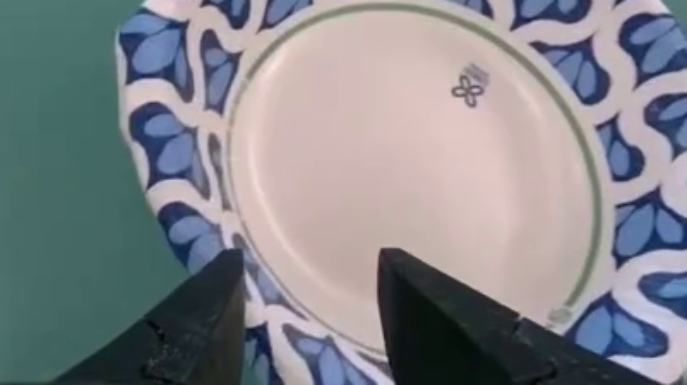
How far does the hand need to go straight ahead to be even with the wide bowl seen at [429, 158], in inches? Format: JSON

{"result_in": 3.3}

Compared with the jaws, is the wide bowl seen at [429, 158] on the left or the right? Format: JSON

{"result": "right"}

